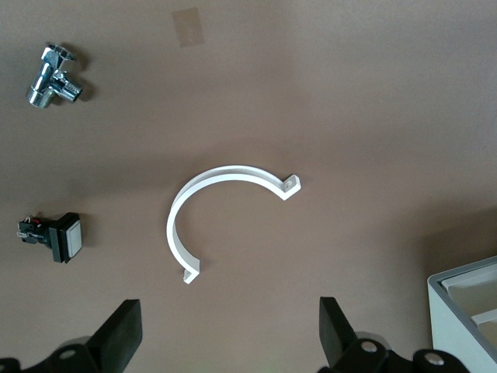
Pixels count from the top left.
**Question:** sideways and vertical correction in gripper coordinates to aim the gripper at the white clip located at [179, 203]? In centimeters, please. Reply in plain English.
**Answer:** In gripper coordinates, pointing the fingers straight at the white clip located at [179, 203] calls for a shift of 7.0 cm to the left and 3.1 cm up.

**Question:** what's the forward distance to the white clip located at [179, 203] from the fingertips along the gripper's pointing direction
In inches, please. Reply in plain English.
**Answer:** Ignoring sideways offset, the white clip located at [179, 203] is ahead of the fingertips along the tool axis by 7.0 in.

